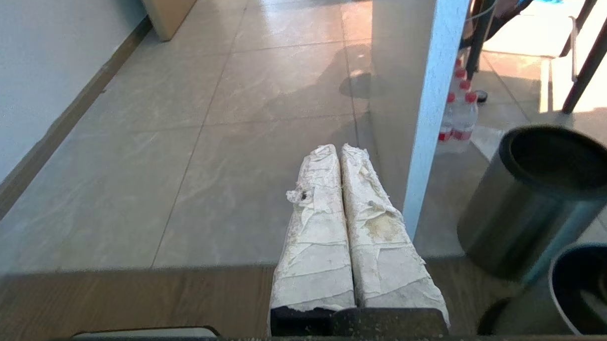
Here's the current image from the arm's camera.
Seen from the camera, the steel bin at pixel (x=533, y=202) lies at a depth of 0.593 m.
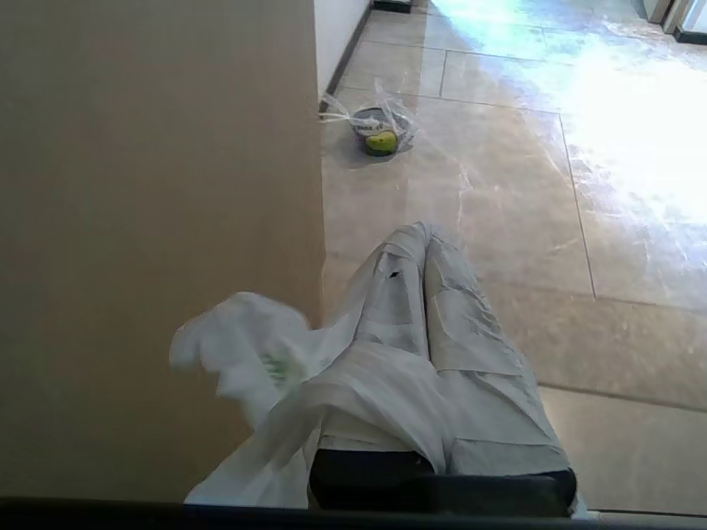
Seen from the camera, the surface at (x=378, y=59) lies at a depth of 1.829 m.
